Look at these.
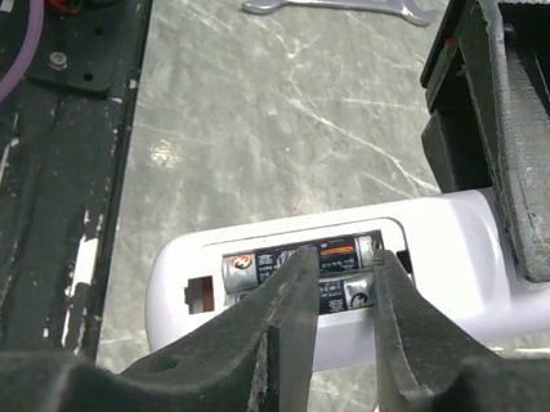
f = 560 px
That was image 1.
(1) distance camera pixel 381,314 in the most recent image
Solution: 94 millimeters
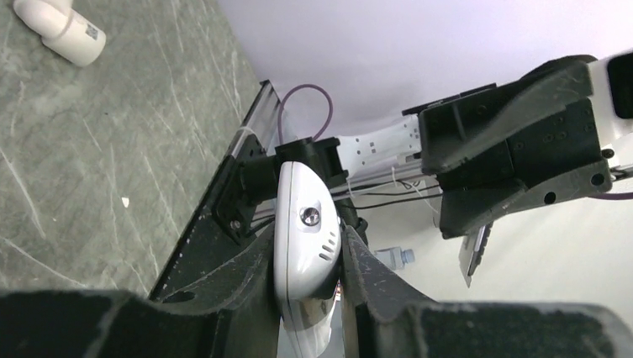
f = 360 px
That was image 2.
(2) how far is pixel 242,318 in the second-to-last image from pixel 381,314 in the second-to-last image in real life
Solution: 24 millimeters
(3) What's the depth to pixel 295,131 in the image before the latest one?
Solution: 463 millimeters
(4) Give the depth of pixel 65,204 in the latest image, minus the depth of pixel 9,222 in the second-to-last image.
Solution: -75 millimeters
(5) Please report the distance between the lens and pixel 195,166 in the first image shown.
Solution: 421 millimeters
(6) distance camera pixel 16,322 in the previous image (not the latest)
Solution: 347 millimeters
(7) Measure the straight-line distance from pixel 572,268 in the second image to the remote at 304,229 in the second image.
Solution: 1284 millimeters
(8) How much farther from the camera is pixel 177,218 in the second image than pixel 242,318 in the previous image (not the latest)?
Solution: 306 millimeters
